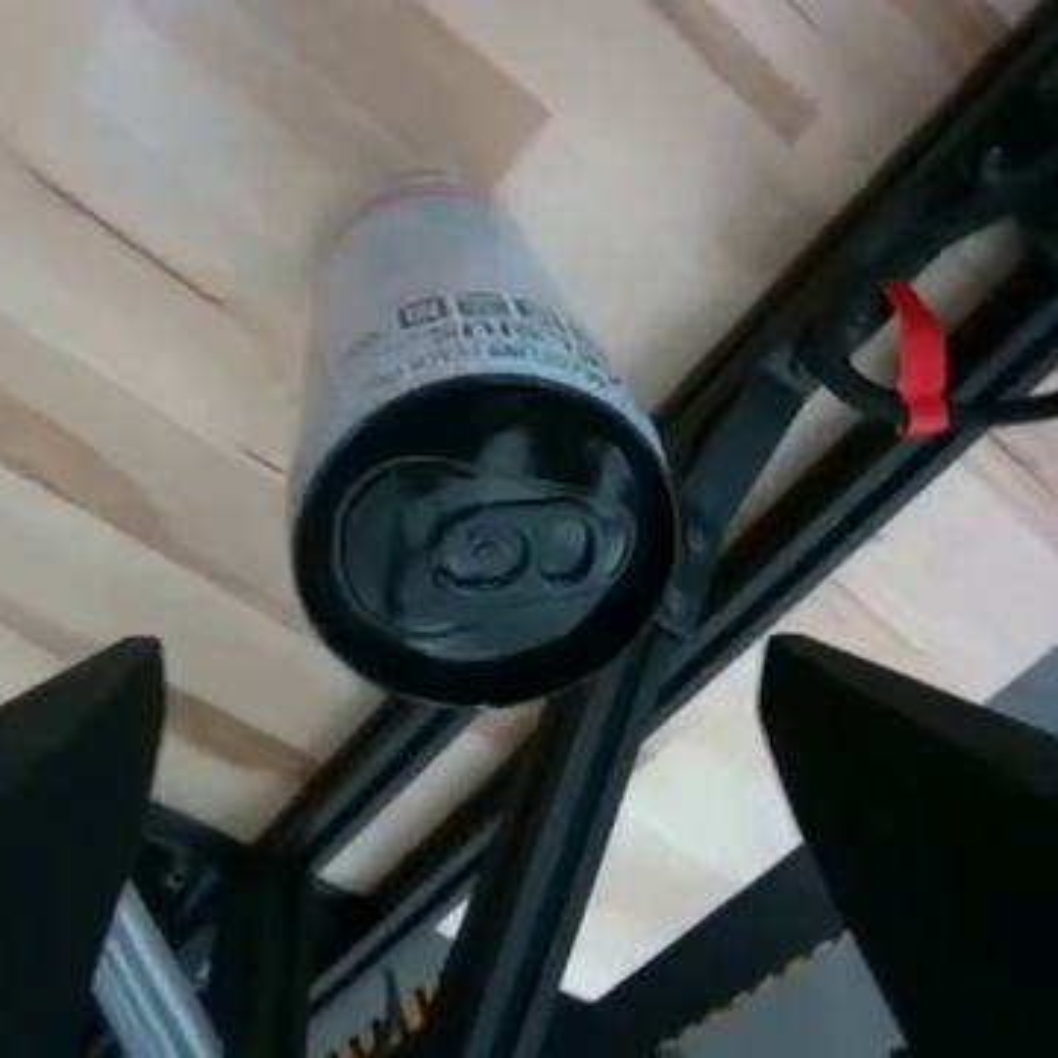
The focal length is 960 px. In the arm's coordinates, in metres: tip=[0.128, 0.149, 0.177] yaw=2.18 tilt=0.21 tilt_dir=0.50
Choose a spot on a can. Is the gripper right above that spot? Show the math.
Can: pixel (480, 486)
Spot straight below the gripper: (475, 544)
Offset right in the image ~ 0.000 m
Offset up in the image ~ 0.009 m
Image right, in the arm's axes = (cos(yaw), sin(yaw)) = (cos(2.18), sin(2.18)) = (-0.572, 0.820)
Image up, in the arm's axes = (-sin(yaw), cos(yaw)) = (-0.820, -0.572)
Move = offset right * image right + offset up * image up = 0.000 * (-0.572, 0.820) + 0.009 * (-0.820, -0.572) = (-0.007, -0.005) m
Goal = tip + move = (0.128, 0.149) + (-0.007, -0.005) = (0.121, 0.144) m
Length of the move = sqrt((-0.007)**2 + (-0.005)**2) = 0.009 m
Lined up (within 0.02 m)? 0.009 < 0.02, so yes
